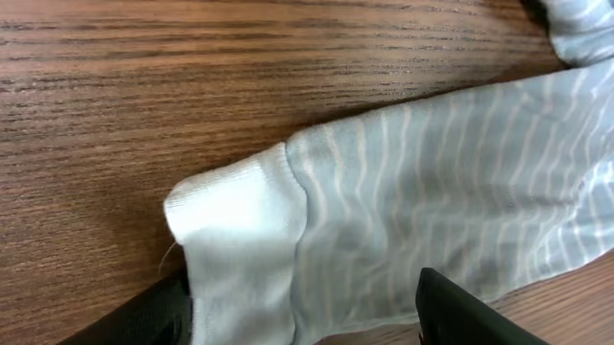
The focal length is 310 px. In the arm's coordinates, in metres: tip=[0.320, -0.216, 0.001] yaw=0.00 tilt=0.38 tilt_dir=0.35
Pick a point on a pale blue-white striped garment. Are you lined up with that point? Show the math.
Pale blue-white striped garment: at (455, 182)
Going straight down, the gripper lands at: (291, 261)
Gap right in the picture ≈ 0.068 m
Gap up in the picture ≈ 0.021 m
Picture right, in the arm's axes = (cos(yaw), sin(yaw)) = (cos(0.00), sin(0.00)) = (1.000, 0.000)
Picture up, in the arm's axes = (-sin(yaw), cos(yaw)) = (0.000, 1.000)
Move = gap right × picture right + gap up × picture up = 0.068 × (1.000, 0.000) + 0.021 × (0.000, 1.000) = (0.068, 0.021) m
New position = tip + move = (0.320, -0.216) + (0.068, 0.021) = (0.388, -0.195) m
Length of the move = √(0.068² + 0.021²) = 0.071 m
Lined up (within 0.02 m)? 0.071 ≥ 0.02, so no
